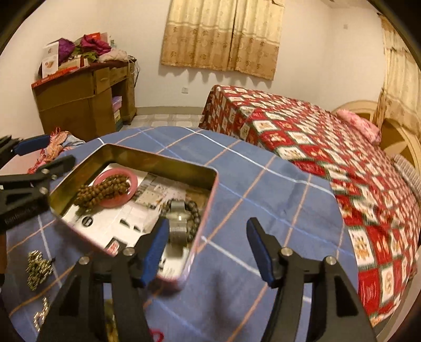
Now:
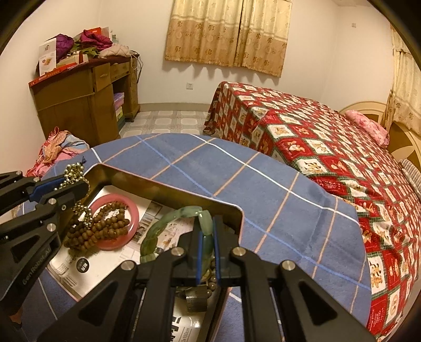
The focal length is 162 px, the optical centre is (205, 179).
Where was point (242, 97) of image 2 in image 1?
[232, 98]
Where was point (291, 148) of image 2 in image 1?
[273, 139]
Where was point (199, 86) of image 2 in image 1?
[193, 90]
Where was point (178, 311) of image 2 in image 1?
[165, 254]
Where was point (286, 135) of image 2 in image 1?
[269, 129]
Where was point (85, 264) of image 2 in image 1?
[90, 221]
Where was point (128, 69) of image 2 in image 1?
[125, 73]
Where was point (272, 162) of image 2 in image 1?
[252, 148]
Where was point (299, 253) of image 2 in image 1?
[274, 216]
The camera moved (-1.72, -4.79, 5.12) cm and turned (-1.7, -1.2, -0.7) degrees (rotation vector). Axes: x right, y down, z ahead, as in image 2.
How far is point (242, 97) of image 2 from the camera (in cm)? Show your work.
Same point in image 1: (232, 98)
Lens distortion: too large to triangulate
Estimated depth ≈ 71.8 cm
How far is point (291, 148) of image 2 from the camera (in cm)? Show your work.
Same point in image 1: (273, 139)
Lens distortion: too large to triangulate
Estimated depth ≈ 38.9 cm
